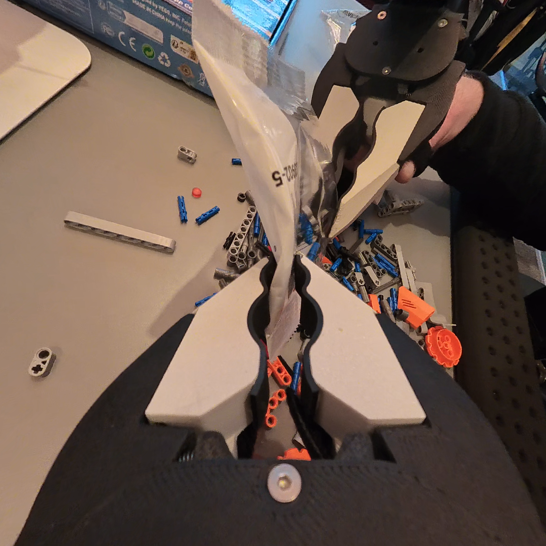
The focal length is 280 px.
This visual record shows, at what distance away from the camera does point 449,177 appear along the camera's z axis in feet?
1.072

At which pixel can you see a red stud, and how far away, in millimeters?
(197, 192), 248 millimeters

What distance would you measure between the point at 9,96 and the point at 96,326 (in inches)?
7.58

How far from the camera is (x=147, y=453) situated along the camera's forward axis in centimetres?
5.7

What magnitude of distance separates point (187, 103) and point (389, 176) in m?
0.223

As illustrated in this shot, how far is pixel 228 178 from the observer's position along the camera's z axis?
27.1 cm

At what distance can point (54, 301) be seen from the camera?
7.11 inches

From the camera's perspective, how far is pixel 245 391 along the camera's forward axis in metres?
0.068

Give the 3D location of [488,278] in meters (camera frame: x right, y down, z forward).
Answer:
(0.249, 0.007, 0.308)

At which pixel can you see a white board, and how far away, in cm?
(8, 75), 23.6 cm

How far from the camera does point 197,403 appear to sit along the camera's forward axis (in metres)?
0.066

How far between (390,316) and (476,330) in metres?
0.099

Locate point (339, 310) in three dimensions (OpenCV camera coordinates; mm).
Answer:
(23, 13, 94)

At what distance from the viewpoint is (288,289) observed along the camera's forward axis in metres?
0.131

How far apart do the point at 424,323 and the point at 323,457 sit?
0.162 m

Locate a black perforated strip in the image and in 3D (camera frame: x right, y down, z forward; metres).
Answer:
(490,316), at (0.232, 0.047, 0.282)

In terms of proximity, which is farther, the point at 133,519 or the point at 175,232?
the point at 175,232

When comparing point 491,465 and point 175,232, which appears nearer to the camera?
point 491,465

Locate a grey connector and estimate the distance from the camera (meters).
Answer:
(41, 361), 0.159 meters

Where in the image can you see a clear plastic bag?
(259, 129)

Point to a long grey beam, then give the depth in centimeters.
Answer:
(119,231), 20.6 centimeters

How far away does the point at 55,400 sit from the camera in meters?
0.159
